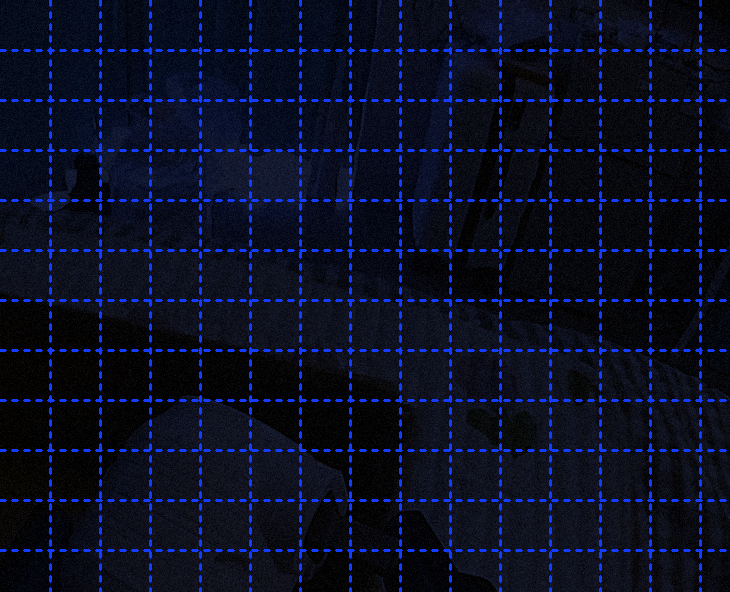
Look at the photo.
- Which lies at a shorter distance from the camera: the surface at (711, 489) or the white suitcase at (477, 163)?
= surface at (711, 489)
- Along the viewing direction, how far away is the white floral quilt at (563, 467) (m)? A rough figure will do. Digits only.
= 0.3
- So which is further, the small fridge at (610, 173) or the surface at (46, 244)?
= small fridge at (610, 173)
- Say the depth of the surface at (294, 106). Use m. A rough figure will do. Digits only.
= 2.0
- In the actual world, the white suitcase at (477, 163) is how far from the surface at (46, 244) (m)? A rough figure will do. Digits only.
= 1.3
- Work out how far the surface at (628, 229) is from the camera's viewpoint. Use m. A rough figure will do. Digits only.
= 1.6
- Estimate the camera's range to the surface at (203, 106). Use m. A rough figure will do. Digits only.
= 1.7
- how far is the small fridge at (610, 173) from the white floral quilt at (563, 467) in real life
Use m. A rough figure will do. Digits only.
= 1.4
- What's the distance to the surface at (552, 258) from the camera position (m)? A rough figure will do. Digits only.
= 1.7
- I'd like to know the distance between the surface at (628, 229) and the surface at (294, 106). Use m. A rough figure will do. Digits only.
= 1.2
